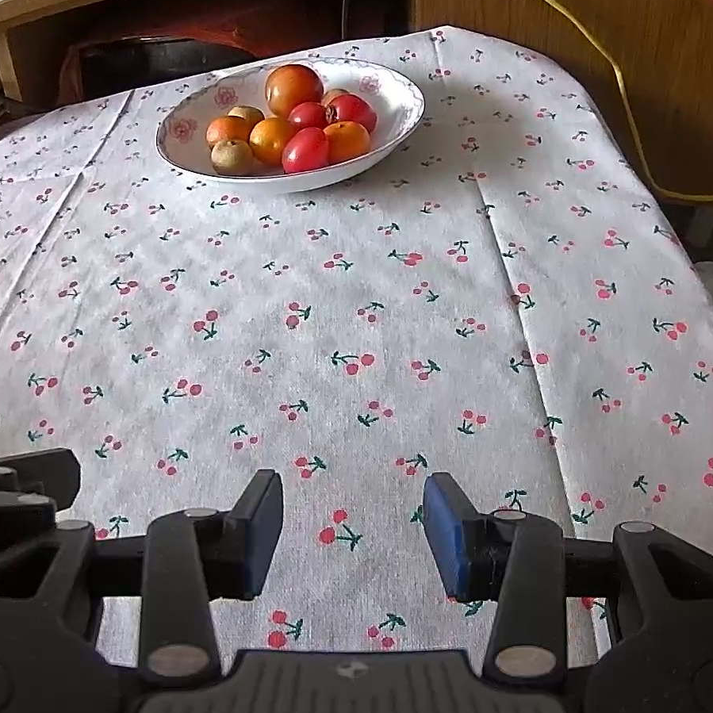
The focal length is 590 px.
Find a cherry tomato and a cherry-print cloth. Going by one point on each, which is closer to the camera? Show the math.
Cherry tomato: pixel (348, 107), depth ≈ 37.0 cm
Cherry-print cloth: pixel (494, 311), depth ≈ 28.3 cm
Compare the depths: 28.3 < 37.0
Answer: cherry-print cloth
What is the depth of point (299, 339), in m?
0.282
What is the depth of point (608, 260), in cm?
29.9
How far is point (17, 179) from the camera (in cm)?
42.3
